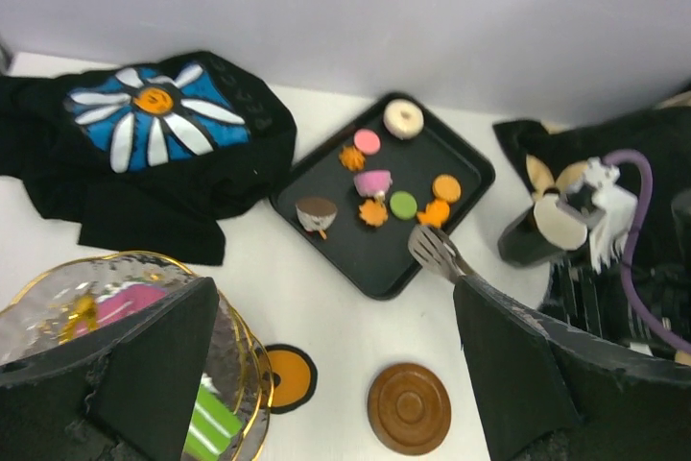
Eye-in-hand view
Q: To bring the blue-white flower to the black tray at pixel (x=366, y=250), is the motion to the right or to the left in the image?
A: Right.
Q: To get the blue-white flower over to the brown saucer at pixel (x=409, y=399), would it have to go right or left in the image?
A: Right.
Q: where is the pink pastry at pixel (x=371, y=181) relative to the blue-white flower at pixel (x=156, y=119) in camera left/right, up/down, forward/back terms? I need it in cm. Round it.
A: 27 centimeters to the right / 7 centimeters down / 9 centimeters forward.
